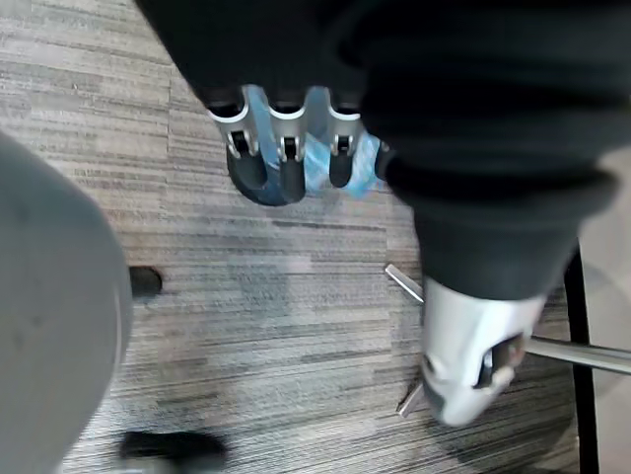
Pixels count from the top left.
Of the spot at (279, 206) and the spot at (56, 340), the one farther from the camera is the spot at (279, 206).
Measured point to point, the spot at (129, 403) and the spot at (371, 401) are 45 cm apart.
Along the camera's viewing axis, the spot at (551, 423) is 80 cm out.
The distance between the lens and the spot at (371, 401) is 64 cm.
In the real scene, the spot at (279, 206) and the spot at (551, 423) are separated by 92 cm, point to point.
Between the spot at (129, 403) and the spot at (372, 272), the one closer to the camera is the spot at (129, 403).
